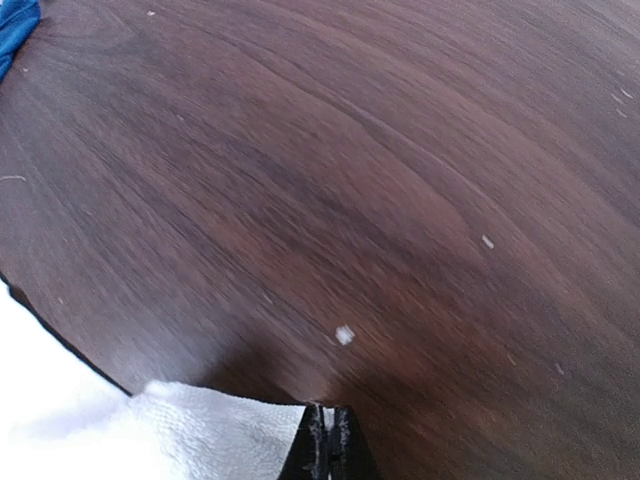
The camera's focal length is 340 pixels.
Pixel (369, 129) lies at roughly 112 millimeters from the camera.
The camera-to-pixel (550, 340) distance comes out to 89 millimeters.
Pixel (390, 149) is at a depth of 109 millimeters.
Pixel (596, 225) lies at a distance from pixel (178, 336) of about 153 millimeters.
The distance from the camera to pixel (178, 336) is 110 millimeters.
